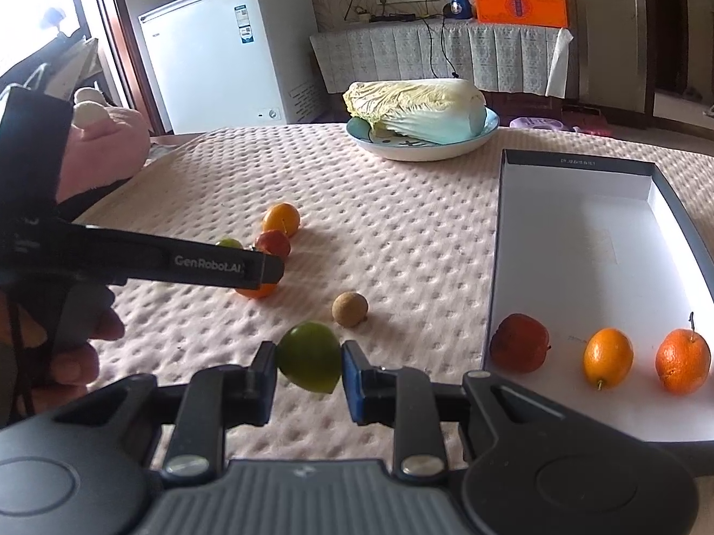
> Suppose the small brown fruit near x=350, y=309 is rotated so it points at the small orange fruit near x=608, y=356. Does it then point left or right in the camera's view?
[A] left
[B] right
[B]
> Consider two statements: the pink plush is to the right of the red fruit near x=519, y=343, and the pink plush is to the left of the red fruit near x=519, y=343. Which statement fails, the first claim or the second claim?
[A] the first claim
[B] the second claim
[A]
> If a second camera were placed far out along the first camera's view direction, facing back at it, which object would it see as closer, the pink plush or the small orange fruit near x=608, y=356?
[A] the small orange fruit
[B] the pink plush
[B]
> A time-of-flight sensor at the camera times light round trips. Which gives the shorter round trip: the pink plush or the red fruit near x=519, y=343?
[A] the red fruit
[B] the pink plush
[A]
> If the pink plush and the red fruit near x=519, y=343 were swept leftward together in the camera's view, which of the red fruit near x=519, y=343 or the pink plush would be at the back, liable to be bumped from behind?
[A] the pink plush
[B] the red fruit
[B]
